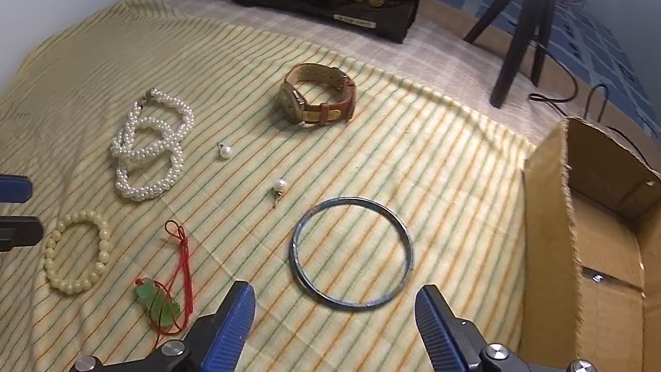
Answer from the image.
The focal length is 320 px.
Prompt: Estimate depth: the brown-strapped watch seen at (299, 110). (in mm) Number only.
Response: 218

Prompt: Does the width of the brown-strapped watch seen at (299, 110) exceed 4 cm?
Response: Yes

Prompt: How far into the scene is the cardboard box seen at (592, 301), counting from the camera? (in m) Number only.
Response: 0.170

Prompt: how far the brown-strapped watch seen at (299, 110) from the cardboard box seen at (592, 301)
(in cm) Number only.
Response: 26.3

